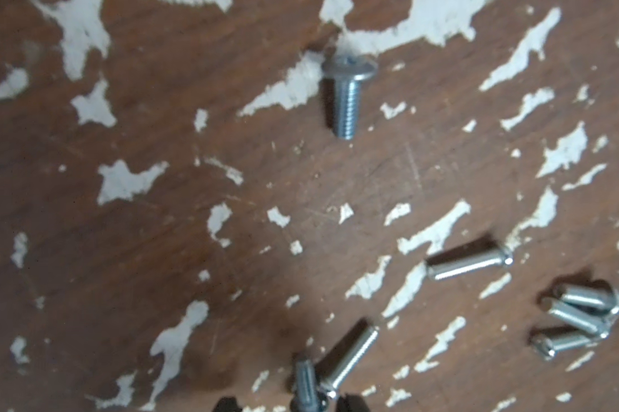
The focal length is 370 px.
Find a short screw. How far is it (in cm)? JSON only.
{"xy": [499, 255], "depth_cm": 10.3}
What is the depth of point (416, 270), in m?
0.10
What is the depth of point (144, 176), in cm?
8.0
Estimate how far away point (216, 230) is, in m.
0.09
